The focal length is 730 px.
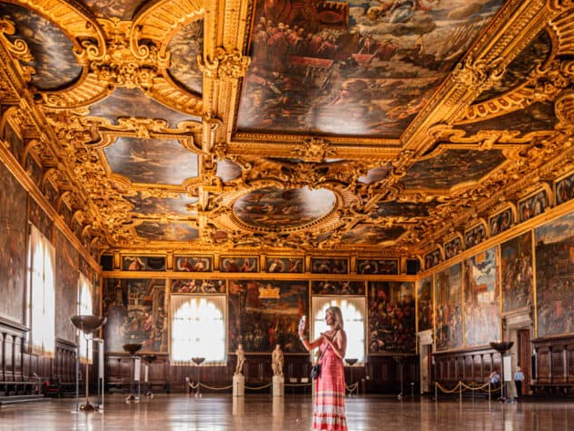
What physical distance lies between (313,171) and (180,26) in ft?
33.4

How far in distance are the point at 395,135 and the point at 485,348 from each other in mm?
12397

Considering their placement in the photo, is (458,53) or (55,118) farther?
(55,118)

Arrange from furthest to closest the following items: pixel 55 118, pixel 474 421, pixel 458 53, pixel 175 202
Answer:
1. pixel 175 202
2. pixel 55 118
3. pixel 458 53
4. pixel 474 421

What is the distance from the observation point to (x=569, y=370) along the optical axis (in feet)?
73.7

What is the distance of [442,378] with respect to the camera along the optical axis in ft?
115

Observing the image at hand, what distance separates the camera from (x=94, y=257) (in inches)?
1425

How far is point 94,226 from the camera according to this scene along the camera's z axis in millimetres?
33093

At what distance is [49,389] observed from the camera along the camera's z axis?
79.6 feet

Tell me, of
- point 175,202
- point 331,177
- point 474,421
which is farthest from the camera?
point 175,202

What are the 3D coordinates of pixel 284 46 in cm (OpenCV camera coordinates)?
(-5, -343, 1492)

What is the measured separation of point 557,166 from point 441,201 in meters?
6.08

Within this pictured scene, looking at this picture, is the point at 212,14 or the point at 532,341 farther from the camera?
the point at 532,341

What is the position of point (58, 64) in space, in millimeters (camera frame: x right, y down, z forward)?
(-5009, -3315, 16268)

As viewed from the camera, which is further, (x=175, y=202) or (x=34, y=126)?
(x=175, y=202)

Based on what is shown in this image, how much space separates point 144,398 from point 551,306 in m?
15.2

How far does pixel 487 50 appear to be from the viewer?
1505 centimetres

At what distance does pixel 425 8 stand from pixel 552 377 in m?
14.9

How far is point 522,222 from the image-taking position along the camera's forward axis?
26425mm

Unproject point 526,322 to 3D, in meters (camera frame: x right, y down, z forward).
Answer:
(8.53, 3.83, 25.81)

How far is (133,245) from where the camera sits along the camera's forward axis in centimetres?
3868

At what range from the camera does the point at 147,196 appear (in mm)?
28759

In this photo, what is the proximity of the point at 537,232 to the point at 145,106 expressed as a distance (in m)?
14.2
